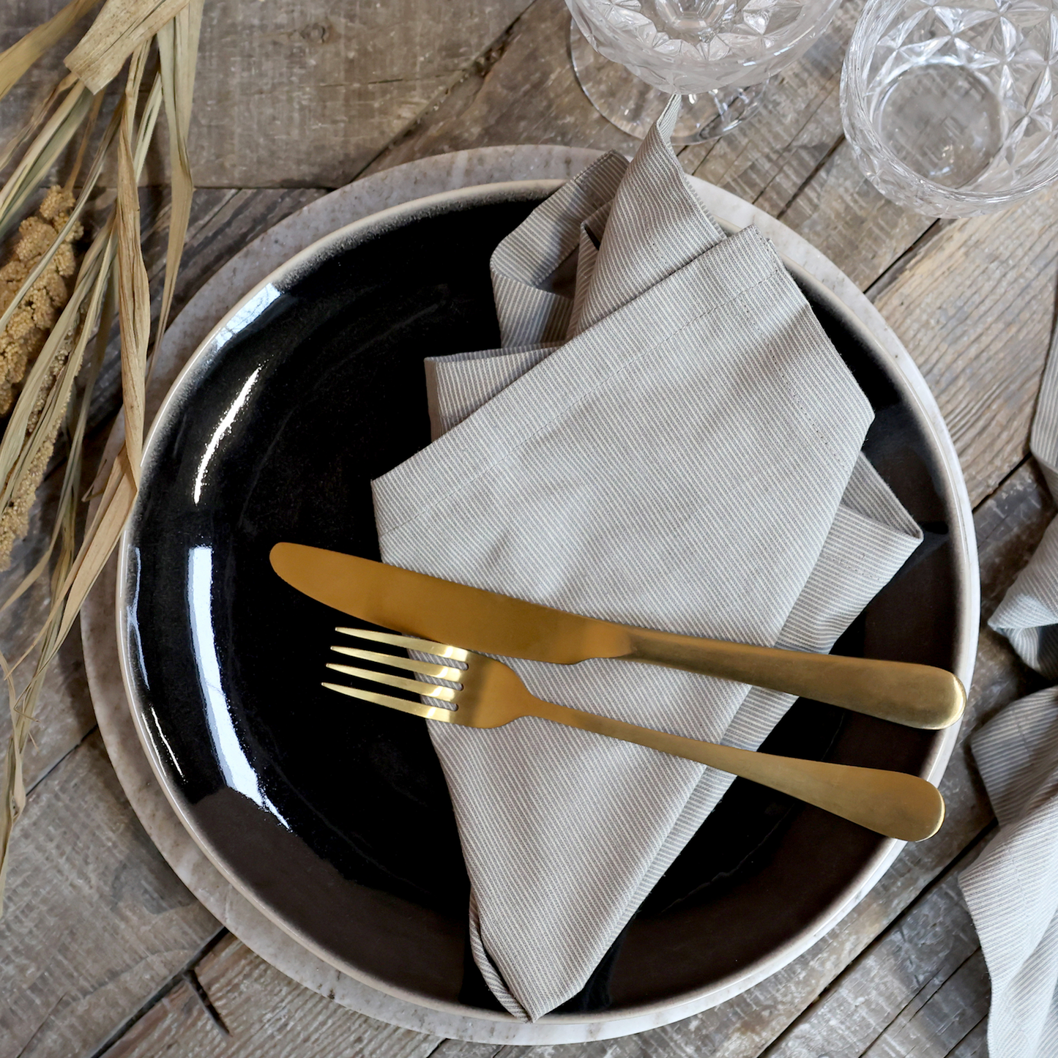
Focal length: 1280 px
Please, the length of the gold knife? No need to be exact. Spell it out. Two hundred nineteen millimetres
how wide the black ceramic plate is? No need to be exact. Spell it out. Two hundred seventy-four millimetres
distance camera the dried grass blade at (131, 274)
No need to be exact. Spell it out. Four hundred one millimetres
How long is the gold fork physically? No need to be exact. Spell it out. One hundred ninety-five millimetres
